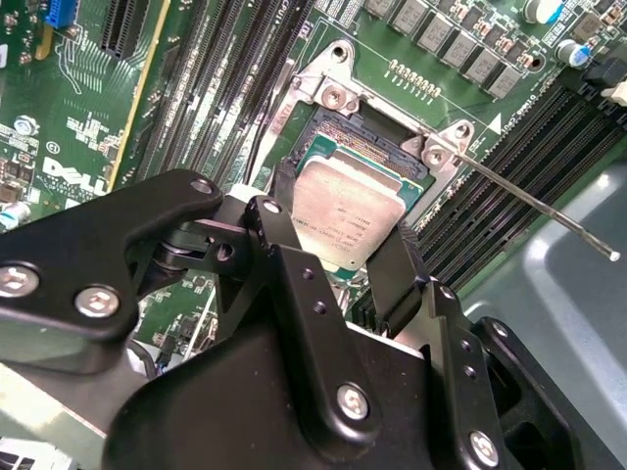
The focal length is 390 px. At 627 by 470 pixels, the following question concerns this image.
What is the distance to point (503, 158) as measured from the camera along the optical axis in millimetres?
152

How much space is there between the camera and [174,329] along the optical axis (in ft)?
0.72

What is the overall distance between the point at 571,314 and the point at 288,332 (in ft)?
0.43

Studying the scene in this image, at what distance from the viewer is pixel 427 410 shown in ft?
0.26

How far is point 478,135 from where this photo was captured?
15.1cm

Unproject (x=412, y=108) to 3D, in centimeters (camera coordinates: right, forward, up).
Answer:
(3.8, 14.5, 4.7)

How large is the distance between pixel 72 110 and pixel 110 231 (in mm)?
100

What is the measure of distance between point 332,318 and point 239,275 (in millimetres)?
39

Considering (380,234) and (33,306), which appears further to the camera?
(380,234)

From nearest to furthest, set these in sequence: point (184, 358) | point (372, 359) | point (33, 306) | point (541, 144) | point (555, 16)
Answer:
point (33, 306), point (372, 359), point (555, 16), point (541, 144), point (184, 358)

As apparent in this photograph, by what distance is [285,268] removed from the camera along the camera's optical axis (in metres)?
0.09

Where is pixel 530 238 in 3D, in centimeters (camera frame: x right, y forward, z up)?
(10.1, 17.9, -0.3)

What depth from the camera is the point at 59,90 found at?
0.14 m

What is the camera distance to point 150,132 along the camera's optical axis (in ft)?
0.48

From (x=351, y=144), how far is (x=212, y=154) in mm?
55

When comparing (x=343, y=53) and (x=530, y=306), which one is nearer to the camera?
(x=343, y=53)

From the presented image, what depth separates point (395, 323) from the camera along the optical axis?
4.92 inches
